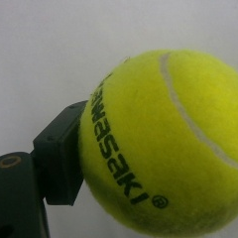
What's the camera's distance to the ball seen at [173, 141]? Answer in cm. Format: JSON -> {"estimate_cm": 6.0}
Could you estimate how far pixel [120, 16] is from the camera? Answer in cm. Format: JSON -> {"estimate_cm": 15.9}
So how far away from us is pixel [200, 15] in this picture? Answer in cm. Format: JSON -> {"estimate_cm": 14.7}
How far does the camera sit from pixel [87, 175]? Answer in cm. Format: JSON -> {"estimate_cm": 7.7}
Depth estimate for pixel [29, 101], please. Answer in cm. Format: JSON -> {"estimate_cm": 16.9}
How far does the camera sit from pixel [105, 85]? Answer in cm. Format: JSON -> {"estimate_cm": 7.6}
Calculate the distance from pixel [87, 175] to the ball seen at [173, 141]. Answer in cm. Format: JSON -> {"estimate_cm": 3.4}
